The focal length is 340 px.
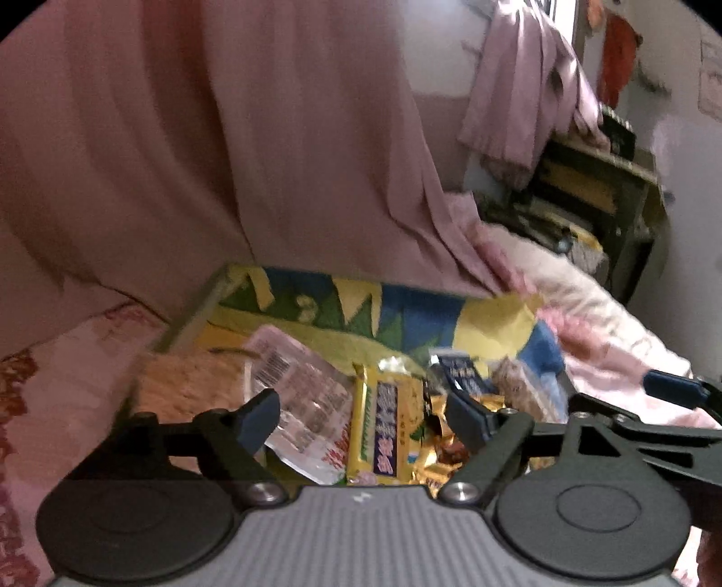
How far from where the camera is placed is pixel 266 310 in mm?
336

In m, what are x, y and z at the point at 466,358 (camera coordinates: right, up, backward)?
(0.102, -0.044, -0.317)

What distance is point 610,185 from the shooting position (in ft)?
1.926

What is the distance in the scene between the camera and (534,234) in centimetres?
53.7

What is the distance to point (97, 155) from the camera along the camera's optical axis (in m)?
0.238

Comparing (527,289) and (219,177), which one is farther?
(527,289)

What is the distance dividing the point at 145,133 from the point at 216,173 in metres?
0.112

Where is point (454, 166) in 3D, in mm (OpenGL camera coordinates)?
(203, 328, -675)

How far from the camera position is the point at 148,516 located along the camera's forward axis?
0.044 meters

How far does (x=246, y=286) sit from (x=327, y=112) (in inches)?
10.36

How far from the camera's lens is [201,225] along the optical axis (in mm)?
378

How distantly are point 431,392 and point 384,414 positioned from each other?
4.7 centimetres

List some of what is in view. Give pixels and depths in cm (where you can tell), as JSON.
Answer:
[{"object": "crumbly tan pack", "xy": [189, 383], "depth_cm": 17.3}, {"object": "clear pink-printed pack", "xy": [302, 393]}, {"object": "pink curtain", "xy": [225, 158], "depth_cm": 36.0}, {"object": "colourful box", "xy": [316, 307], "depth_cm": 34.7}, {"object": "yellow biscuit pack", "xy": [383, 425], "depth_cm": 21.2}]

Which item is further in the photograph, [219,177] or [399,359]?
[219,177]

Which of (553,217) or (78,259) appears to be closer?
(78,259)

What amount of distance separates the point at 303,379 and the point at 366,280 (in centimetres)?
16.2

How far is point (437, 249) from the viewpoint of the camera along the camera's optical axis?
0.474 meters

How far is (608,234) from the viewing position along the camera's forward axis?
612 mm
